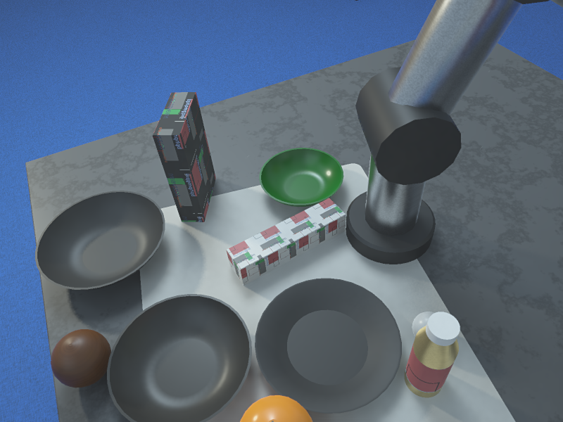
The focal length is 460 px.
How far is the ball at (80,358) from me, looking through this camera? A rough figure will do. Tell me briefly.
Maybe 52 cm.
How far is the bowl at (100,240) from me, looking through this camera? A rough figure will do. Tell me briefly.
Maybe 72 cm.
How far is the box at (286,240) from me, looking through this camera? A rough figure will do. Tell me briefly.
Maybe 65 cm.
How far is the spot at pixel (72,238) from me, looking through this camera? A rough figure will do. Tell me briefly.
Maybe 71 cm.
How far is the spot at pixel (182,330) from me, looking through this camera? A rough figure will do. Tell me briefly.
Maybe 60 cm.
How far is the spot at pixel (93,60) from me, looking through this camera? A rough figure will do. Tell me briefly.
Maybe 244 cm.
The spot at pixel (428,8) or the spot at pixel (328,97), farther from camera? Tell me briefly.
The spot at pixel (428,8) lies farther out.
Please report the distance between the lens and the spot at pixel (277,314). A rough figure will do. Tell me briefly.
The camera is 59 cm from the spot at pixel (277,314).
